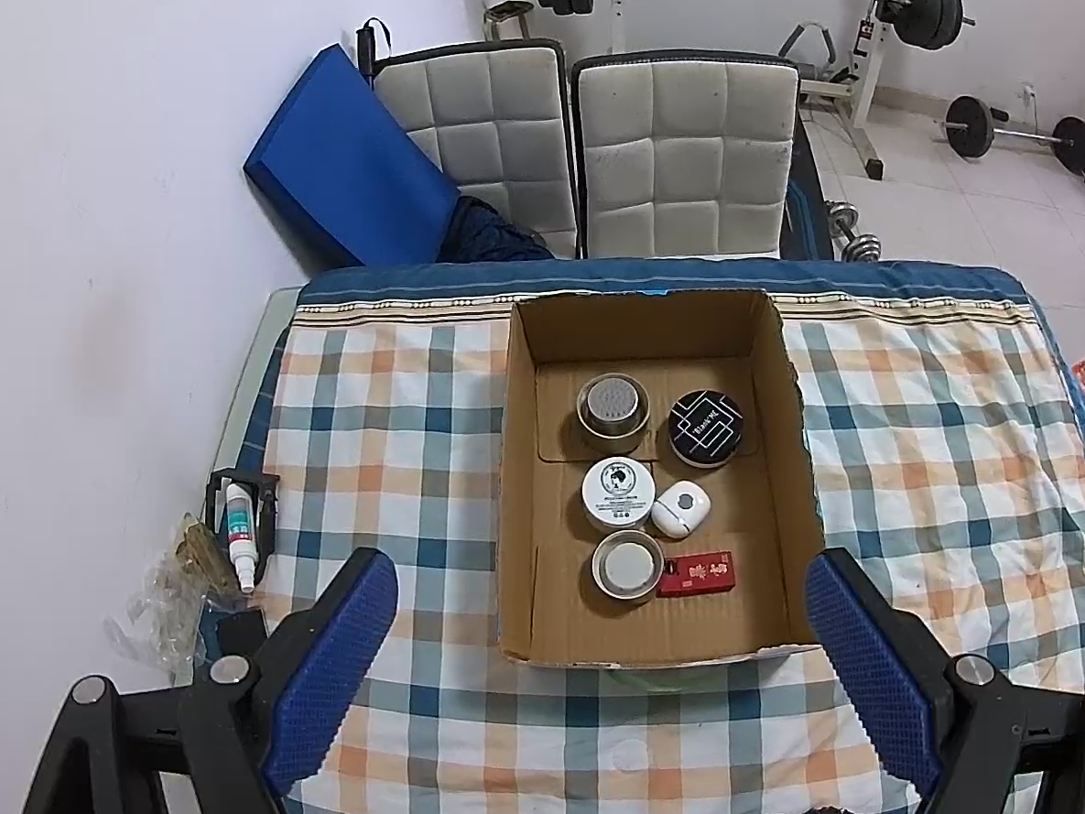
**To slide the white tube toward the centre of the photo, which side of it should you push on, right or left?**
left

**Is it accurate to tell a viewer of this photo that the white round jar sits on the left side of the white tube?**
no

